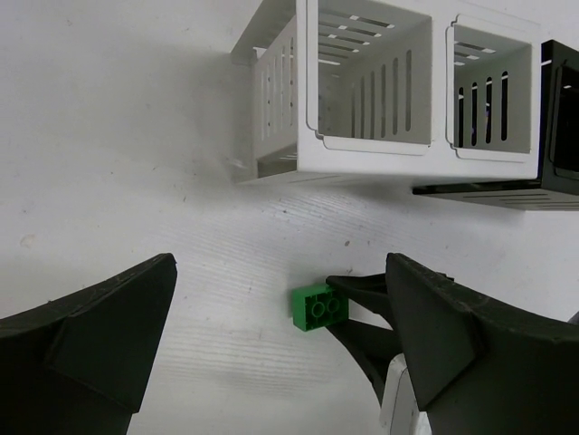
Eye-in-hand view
**Question:** Say which is more distant from the camera: the spot at pixel (344, 49) or the spot at pixel (249, 197). Reply in plain English.
**Answer:** Between the spot at pixel (344, 49) and the spot at pixel (249, 197), the object deeper in the scene is the spot at pixel (249, 197).

**Question:** The spot at pixel (166, 349) and the spot at pixel (507, 401): which of them is farther from the lens? Reply in plain English.
**Answer:** Of the spot at pixel (166, 349) and the spot at pixel (507, 401), the more remote from the camera is the spot at pixel (166, 349).

**Question:** For this image, is the camera closer to the spot at pixel (407, 356) or not, when compared with the spot at pixel (68, 58)?
**Answer:** Yes.

**Question:** Work out how far the spot at pixel (84, 33) is from the camera's viewpoint. Measure in m. Reply in plain English.
**Answer:** The depth at the spot at pixel (84, 33) is 0.244 m.

**Question:** What is the distance between the spot at pixel (407, 356) and the spot at pixel (507, 401), measured point to point (m)? Reply in plain English.
**Answer:** The distance separating the spot at pixel (407, 356) and the spot at pixel (507, 401) is roughly 0.059 m.

**Question:** Give the 3D distance separating the spot at pixel (68, 58) and the spot at pixel (249, 197). Measure in m. Reply in plain English.
**Answer:** Between the spot at pixel (68, 58) and the spot at pixel (249, 197), the distance is 0.159 m.

